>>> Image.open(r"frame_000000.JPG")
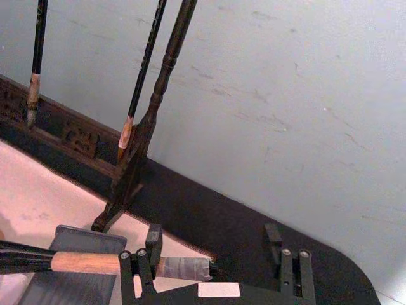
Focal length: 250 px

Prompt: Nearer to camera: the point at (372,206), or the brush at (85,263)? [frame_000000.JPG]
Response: brush at (85,263)

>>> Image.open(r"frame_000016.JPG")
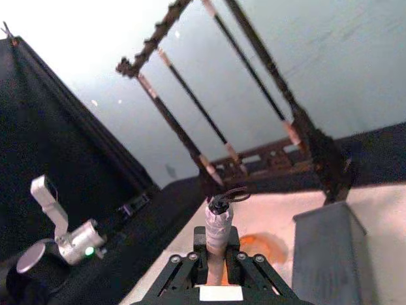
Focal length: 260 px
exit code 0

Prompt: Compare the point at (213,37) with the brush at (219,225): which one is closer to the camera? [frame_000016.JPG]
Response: brush at (219,225)

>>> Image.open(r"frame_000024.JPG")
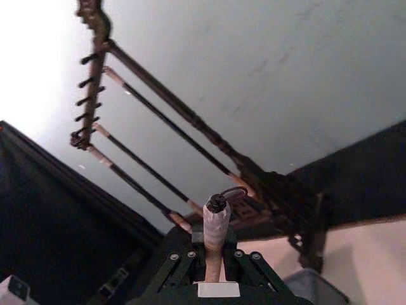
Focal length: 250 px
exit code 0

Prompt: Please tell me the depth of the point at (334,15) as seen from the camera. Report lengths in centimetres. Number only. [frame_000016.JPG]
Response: 37.8

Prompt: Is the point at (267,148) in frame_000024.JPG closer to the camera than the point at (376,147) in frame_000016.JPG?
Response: nope

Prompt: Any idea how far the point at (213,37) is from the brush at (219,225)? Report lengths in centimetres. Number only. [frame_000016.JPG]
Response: 48.2

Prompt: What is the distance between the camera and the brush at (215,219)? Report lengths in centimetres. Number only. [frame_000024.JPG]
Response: 13.0

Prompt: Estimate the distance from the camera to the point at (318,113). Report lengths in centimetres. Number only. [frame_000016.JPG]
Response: 49.0

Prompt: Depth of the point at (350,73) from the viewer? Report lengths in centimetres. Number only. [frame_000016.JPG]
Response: 41.2

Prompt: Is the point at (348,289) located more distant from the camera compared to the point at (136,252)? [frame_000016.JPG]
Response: nope

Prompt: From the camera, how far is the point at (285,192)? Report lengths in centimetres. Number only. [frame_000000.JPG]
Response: 43.0

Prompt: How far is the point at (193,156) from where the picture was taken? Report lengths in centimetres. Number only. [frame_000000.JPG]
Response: 45.4

